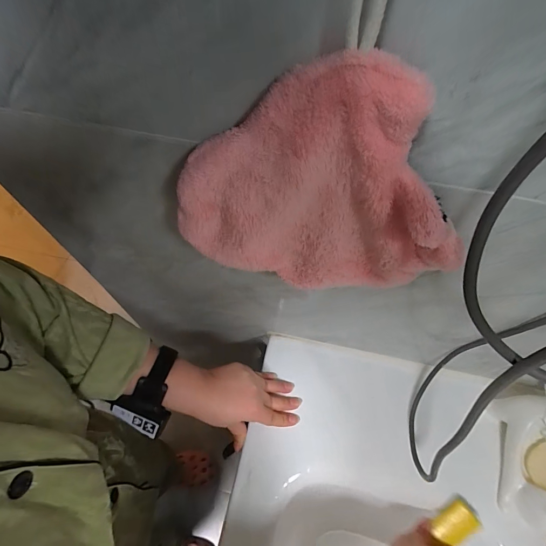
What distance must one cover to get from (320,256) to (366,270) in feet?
0.136

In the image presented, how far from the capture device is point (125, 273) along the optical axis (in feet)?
1.413

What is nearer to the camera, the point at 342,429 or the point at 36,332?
the point at 36,332

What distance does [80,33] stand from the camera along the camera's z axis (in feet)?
0.556

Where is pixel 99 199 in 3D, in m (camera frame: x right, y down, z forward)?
(-0.159, -0.068, 0.287)

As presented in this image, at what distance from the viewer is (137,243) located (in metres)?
0.347

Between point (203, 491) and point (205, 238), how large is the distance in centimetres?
115.3

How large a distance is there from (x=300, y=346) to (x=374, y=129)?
0.398 metres

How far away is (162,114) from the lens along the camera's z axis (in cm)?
20.0

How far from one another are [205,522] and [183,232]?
118.9 centimetres

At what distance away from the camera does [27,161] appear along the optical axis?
263mm

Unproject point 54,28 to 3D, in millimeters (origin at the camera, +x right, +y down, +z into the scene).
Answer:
(-120, -134, 171)

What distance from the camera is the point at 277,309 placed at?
42.6cm

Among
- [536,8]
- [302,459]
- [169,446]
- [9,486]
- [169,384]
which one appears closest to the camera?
[536,8]

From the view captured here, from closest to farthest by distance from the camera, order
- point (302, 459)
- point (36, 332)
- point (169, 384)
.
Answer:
point (36, 332) < point (169, 384) < point (302, 459)

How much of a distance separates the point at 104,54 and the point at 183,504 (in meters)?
1.264

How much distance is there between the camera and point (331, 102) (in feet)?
0.485

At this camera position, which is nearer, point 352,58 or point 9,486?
point 352,58

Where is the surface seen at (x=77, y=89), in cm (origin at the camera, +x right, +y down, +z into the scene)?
(-12.4, -11.7, 19.9)

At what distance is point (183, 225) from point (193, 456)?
113.5 centimetres

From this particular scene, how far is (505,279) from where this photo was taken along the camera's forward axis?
0.266 m

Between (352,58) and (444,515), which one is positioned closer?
(352,58)

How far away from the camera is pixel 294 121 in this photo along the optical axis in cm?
16.0
